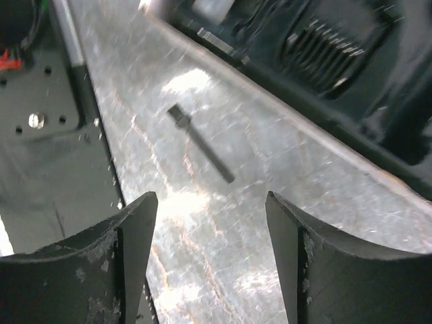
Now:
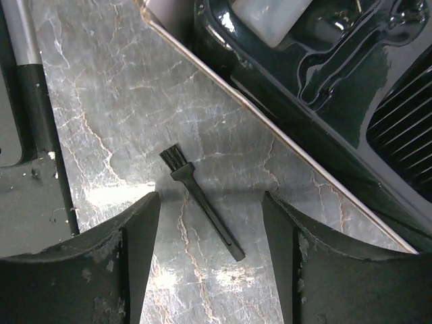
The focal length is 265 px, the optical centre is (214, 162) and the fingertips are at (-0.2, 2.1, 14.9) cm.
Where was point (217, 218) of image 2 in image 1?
[211, 153]
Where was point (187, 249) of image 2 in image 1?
[193, 178]
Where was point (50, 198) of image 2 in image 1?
[96, 154]
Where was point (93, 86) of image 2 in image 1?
[120, 72]
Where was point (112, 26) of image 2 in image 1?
[128, 33]
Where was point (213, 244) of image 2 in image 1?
[211, 172]
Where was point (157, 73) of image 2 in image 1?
[160, 58]
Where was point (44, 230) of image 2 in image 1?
[94, 176]
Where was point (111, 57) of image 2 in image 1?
[129, 52]
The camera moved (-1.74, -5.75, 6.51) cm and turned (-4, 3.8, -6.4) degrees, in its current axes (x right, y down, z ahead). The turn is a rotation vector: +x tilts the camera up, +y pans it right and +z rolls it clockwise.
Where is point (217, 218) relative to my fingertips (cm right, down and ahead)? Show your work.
Same point in image 1: (211, 153)
Lens distortion: small
Without the rotation = (211, 153) rotated by (4, -3.8, 6.4) degrees = (195, 133)
Disparity in y = 133 - 218 = -85 px
Pixels from centre = 133 - 162 = -29 px
Depth = (focal length * move down - pixels from centre * move ahead) / disparity = (265 * (-5.75) - (-29) * 6.51) / (-85) = (-1523.75 - (-188.79)) / (-85) = -1334.96 / (-85) = 15.7 cm
Right of the camera = (x - centre x) * depth / focal length = (217 - 214) * 15.7 / 265 = 0.2 cm
Down from the camera = (y - centre y) * depth / focal length = (218 - 162) * 15.7 / 265 = 3.3 cm
Offset = (right, down, depth) - fingertips = (0.2, 3.3, 15.7) - (-0.2, 2.1, 14.9) = (0.4, 1.2, 0.8) cm
Would the fingertips close on that exact spot? maybe
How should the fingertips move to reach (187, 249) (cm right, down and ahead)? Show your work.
Same point in image 1: (193, 178)
Lens distortion: small
Without the rotation = (193, 178) rotated by (4, -3.8, 6.4) degrees = (175, 156)
Disparity in y = 156 - 249 = -93 px
Pixels from centre = 156 - 162 = -6 px
Depth = (focal length * move down - pixels from centre * move ahead) / disparity = (265 * (-5.75) - (-6) * 6.51) / (-93) = (-1523.75 - (-39.06)) / (-93) = -1484.69 / (-93) = 16.0 cm
Right of the camera = (x - centre x) * depth / focal length = (187 - 214) * 16.0 / 265 = -1.6 cm
Down from the camera = (y - centre y) * depth / focal length = (249 - 162) * 16.0 / 265 = 5.3 cm
Offset = (right, down, depth) - fingertips = (-1.6, 5.3, 16.0) - (-0.2, 2.1, 14.9) = (-1.4, 3.2, 1.1) cm
Would the fingertips close on that exact spot? no
